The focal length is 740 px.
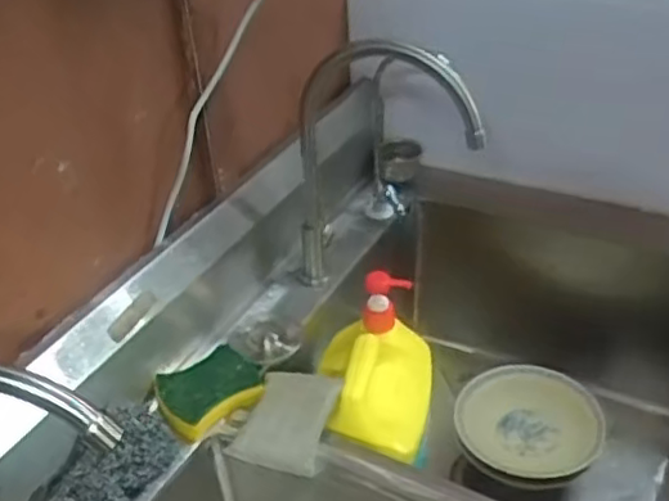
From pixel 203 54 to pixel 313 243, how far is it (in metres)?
0.265

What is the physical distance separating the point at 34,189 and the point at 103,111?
106mm

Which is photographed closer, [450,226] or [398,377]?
[398,377]

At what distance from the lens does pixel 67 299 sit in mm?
736

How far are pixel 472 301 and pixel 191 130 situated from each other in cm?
54.1

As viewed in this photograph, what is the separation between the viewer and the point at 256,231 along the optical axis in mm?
961

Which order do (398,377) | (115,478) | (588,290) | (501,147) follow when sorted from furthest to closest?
1. (501,147)
2. (588,290)
3. (398,377)
4. (115,478)

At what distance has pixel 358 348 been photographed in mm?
822

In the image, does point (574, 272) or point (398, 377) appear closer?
point (398, 377)

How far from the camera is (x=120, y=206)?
767mm

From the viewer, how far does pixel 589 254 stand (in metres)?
1.033

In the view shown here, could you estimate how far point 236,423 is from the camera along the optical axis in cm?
77.5

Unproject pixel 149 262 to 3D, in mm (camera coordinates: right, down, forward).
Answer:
(-195, 13, 779)

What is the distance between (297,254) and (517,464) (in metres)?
0.396

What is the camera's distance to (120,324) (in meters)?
0.738

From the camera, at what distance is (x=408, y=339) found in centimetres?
90.9

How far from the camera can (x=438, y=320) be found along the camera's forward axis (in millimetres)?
1215

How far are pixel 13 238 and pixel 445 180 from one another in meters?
0.640

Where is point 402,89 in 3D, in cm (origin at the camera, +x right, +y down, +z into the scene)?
(10.0, -23.8, 110.4)

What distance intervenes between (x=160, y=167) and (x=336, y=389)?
306 mm

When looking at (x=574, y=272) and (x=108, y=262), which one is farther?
(x=574, y=272)

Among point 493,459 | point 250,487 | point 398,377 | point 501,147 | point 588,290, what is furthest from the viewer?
point 501,147

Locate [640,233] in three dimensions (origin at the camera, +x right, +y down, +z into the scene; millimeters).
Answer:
(396, -23, 982)
